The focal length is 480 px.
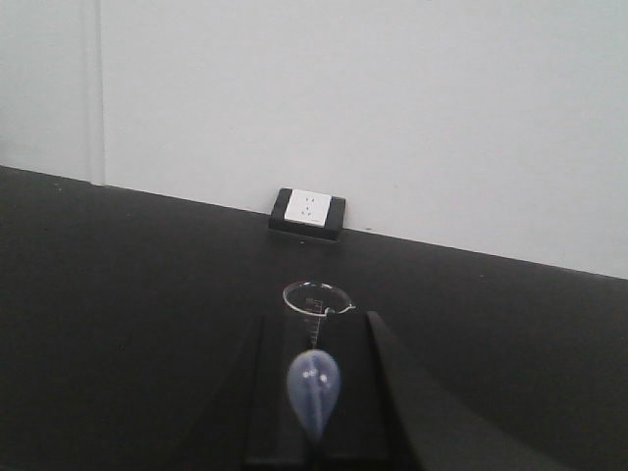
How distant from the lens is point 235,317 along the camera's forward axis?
2.137 ft

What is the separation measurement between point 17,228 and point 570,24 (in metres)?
1.018

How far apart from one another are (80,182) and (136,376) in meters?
0.734

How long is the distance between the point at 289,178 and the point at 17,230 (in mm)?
506

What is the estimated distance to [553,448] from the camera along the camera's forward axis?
1.615 feet

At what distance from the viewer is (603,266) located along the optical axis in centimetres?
97.4

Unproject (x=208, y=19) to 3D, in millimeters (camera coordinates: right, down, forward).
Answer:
(-205, -396, 955)

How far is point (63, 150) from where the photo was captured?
1.101 metres

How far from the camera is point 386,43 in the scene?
35.95 inches

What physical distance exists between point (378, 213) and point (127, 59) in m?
0.613

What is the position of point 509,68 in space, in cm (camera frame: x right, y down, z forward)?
(36.0, -27.9, 89.0)

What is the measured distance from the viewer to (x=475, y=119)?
92.7cm

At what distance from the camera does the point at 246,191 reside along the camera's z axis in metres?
1.056

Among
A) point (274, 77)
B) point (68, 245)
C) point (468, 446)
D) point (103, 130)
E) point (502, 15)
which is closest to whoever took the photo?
point (468, 446)

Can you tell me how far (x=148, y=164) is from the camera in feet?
3.529

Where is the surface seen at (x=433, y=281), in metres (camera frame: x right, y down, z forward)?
(0.209, 0.106, 0.842)

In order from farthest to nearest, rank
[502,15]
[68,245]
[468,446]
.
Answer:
[502,15] > [68,245] > [468,446]

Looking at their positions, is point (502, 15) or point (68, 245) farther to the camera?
point (502, 15)

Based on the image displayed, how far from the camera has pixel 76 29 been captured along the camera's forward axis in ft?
3.305

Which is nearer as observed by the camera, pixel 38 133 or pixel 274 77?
pixel 274 77

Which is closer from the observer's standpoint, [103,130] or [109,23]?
[109,23]

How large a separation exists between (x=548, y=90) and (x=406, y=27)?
11.15 inches

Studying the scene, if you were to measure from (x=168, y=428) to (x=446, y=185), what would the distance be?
712 mm
